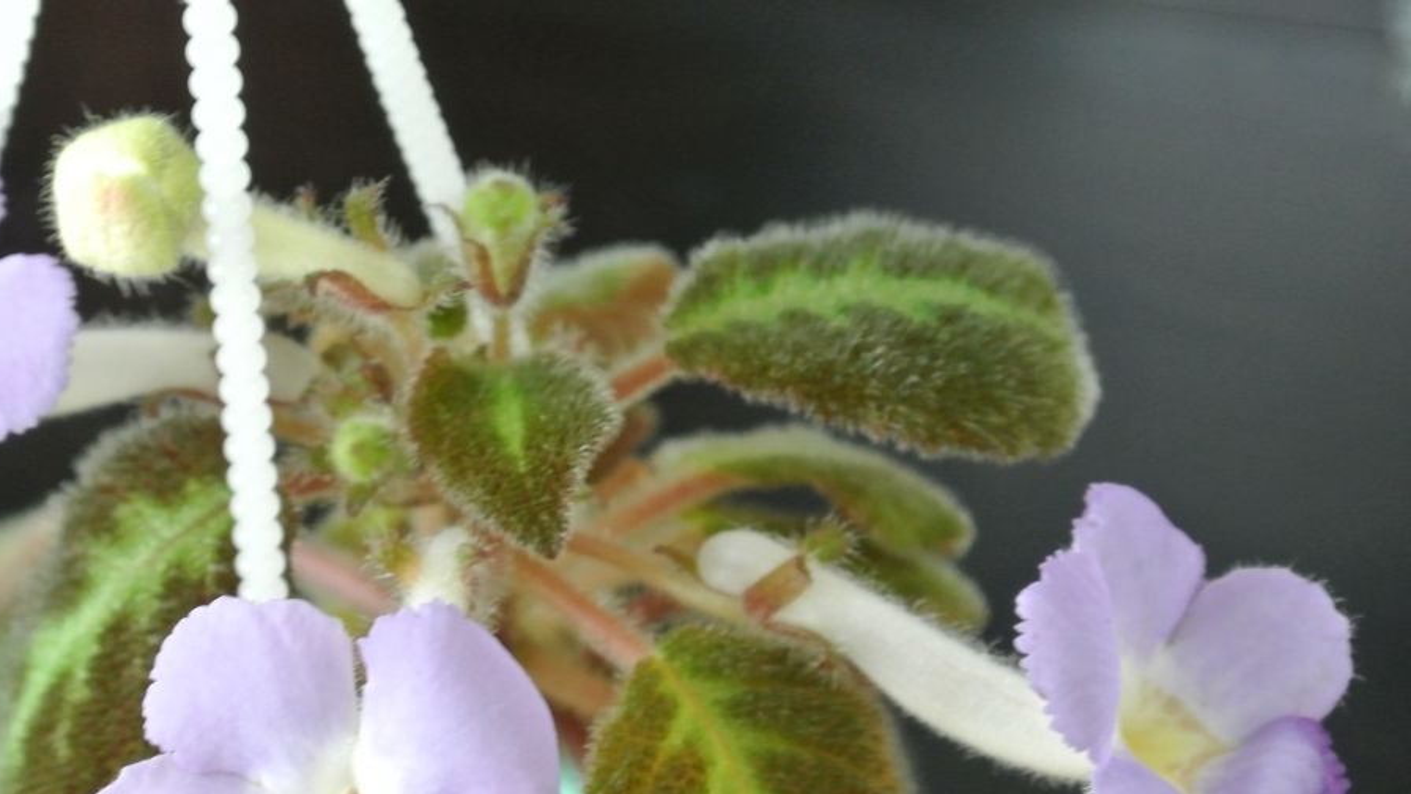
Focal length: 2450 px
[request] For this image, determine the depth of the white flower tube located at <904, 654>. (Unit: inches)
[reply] 6.1 inches
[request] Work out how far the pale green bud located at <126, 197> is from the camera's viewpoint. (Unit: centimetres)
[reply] 14.6 centimetres
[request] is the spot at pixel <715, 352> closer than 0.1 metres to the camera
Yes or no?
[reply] no
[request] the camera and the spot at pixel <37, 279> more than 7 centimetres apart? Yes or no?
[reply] yes
